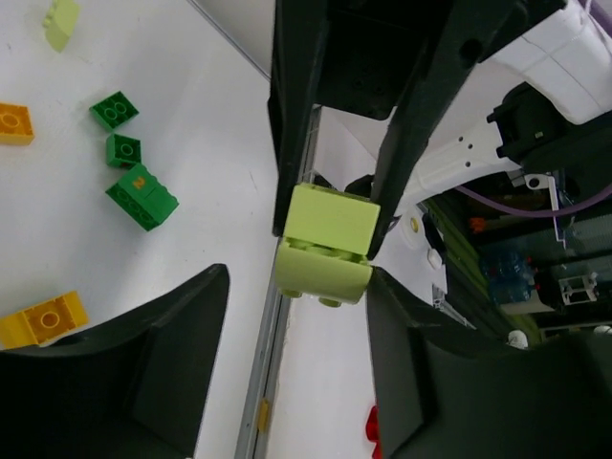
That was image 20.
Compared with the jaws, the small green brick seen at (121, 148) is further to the left in the image.
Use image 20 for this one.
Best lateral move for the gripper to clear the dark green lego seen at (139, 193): right.
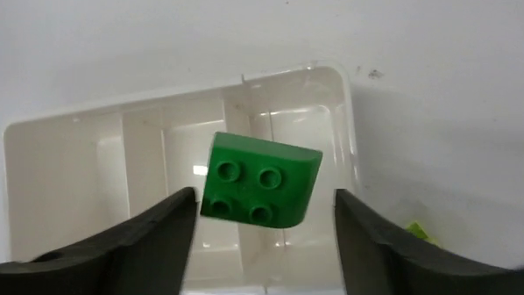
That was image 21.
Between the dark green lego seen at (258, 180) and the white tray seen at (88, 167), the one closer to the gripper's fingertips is the dark green lego.
